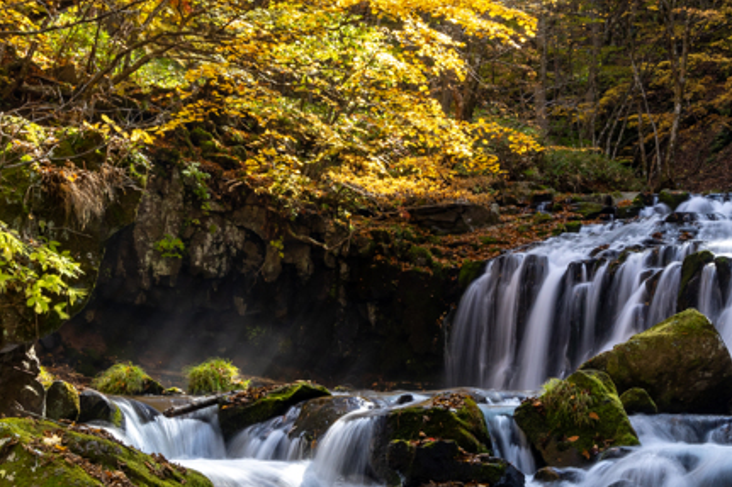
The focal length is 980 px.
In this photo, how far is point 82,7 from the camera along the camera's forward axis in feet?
35.5

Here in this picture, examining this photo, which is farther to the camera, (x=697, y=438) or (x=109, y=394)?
(x=109, y=394)

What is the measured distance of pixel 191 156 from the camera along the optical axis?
1652 cm

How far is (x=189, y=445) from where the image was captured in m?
11.6

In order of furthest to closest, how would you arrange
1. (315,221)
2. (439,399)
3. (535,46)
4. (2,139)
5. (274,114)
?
1. (535,46)
2. (315,221)
3. (274,114)
4. (439,399)
5. (2,139)

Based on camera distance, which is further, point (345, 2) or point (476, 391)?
point (476, 391)

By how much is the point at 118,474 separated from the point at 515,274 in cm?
1159

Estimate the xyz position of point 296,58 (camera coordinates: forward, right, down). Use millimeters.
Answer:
(12285, -808, -2191)

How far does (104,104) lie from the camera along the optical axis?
1311 cm

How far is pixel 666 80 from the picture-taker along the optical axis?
25.0 metres

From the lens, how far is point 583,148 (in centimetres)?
2316

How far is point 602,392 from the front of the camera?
10460 mm

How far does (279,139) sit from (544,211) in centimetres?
758

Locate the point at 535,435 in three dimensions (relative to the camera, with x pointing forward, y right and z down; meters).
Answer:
(10.46, 1.86, 2.10)

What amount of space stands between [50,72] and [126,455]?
758 cm

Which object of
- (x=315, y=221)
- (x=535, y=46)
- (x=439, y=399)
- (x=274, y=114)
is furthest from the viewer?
(x=535, y=46)

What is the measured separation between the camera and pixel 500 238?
18.4m

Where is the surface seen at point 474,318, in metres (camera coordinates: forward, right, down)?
(17.19, 1.93, 1.33)

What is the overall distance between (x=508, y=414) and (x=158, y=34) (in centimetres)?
576

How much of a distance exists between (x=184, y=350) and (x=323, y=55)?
7349mm

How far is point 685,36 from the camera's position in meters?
23.8

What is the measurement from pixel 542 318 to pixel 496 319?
0.93 meters
